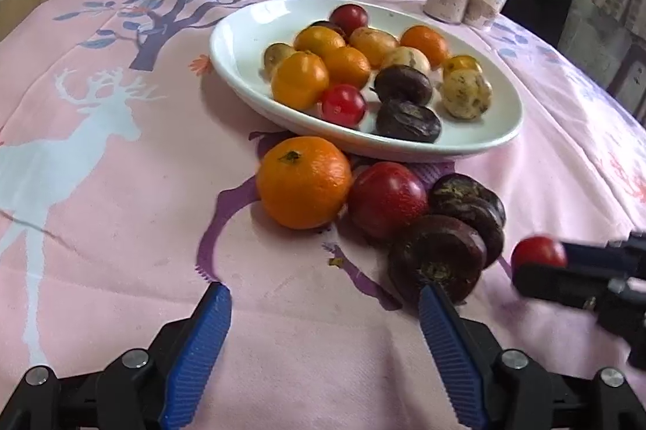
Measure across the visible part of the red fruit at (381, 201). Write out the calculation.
Actual span ≈ 3.7 cm
Endpoints: (354, 222), (415, 176)
Span in pixels = √((415 − 354)² + (222 − 176)²) = 76 px
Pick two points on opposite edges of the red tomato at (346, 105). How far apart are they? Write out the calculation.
Actual span ≈ 2.8 cm
Endpoints: (321, 100), (366, 109)
Span in pixels = √((366 − 321)² + (109 − 100)²) = 46 px
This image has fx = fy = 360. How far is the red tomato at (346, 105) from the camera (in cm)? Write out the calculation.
Distance = focal length × actual span / span in pixels = 360 × 2.8 / 46 = 21.9 cm
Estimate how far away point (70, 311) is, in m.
0.119
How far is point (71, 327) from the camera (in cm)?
11.4
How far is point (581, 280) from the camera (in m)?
0.116
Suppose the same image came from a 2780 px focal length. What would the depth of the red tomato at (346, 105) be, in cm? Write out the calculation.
Distance = focal length × actual span / span in pixels = 2780 × 2.8 / 46 = 169.2 cm
